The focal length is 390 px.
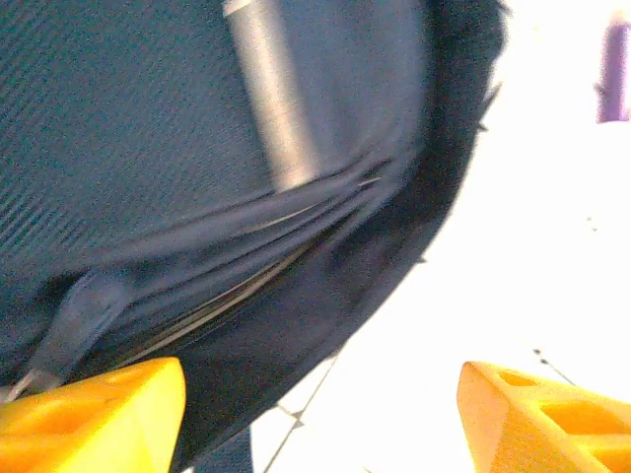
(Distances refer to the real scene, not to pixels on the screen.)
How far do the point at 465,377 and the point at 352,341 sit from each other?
93mm

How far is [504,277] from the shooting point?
0.712 feet

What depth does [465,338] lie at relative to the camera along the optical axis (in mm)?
200

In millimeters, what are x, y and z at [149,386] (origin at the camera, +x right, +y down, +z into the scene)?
(-32, 29, 76)

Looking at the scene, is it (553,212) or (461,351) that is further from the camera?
(553,212)

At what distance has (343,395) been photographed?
173 millimetres

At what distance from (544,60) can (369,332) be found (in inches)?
9.18

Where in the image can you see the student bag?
(148,128)

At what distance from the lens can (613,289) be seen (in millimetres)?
243

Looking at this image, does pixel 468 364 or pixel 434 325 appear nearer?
pixel 468 364

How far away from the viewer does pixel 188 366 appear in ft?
0.38

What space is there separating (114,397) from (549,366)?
224mm

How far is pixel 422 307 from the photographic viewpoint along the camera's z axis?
19.6 centimetres

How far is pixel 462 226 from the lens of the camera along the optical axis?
21.5 cm

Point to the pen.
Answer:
(616,60)

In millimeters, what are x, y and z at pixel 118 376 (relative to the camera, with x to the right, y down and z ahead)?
(-40, 29, 80)

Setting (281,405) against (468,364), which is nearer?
(468,364)

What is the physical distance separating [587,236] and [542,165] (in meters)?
0.05

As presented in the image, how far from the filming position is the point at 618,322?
23.8cm
